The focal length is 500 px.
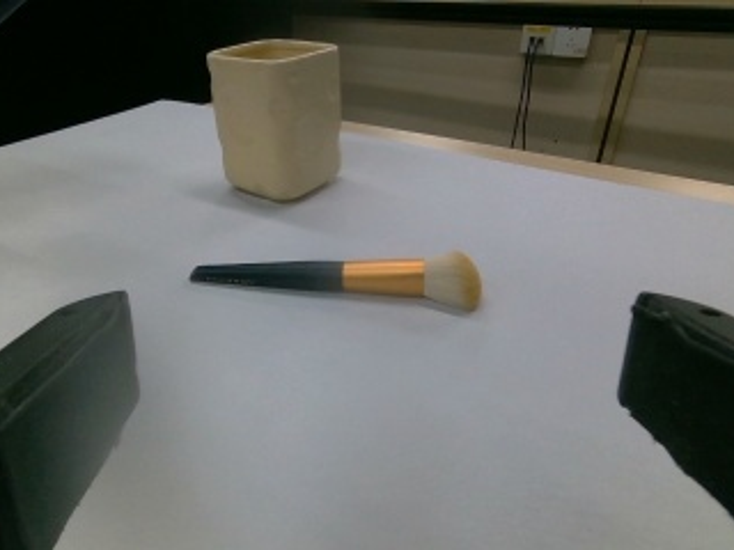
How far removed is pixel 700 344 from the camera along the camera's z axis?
76mm

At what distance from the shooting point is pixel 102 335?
7.3 cm

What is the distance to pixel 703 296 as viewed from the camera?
0.29 m

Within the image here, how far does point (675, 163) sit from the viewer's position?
1390 mm

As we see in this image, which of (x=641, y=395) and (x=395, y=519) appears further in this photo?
(x=395, y=519)

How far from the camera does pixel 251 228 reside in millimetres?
363

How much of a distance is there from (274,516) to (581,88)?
1488 mm

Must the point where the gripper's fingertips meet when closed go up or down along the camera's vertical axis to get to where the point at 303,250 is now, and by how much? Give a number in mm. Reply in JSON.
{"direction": "up", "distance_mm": 23}

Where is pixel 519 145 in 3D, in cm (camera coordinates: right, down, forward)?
(45.7, -39.2, 153.8)

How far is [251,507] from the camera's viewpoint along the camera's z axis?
18.0cm

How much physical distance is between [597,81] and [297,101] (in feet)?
4.18

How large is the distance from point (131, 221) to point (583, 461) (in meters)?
0.34

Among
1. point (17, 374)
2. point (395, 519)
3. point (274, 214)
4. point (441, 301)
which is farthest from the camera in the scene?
point (274, 214)

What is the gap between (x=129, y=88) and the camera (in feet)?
3.06

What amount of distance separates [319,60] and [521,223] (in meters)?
0.19

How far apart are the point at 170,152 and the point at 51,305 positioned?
26.5cm

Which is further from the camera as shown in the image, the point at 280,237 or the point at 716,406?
the point at 280,237

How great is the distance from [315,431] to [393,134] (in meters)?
0.47

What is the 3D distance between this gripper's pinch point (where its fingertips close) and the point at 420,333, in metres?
0.15

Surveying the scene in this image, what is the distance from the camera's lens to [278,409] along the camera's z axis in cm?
21.9

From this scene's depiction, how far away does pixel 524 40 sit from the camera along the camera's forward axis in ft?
4.53

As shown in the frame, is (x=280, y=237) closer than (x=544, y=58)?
Yes

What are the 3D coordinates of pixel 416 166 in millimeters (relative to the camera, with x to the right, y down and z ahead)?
(44, -100, 462)

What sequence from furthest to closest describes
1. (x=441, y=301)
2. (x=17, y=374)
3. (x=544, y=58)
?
(x=544, y=58) > (x=441, y=301) > (x=17, y=374)

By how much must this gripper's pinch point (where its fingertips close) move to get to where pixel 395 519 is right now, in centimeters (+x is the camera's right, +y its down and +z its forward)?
(0.9, 8.0, 6.5)

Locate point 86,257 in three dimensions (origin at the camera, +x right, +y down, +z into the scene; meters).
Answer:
(-0.192, -0.012, 0.326)

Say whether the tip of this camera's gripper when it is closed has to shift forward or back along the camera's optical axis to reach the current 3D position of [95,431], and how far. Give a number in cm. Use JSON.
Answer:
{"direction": "back", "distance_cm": 4.2}
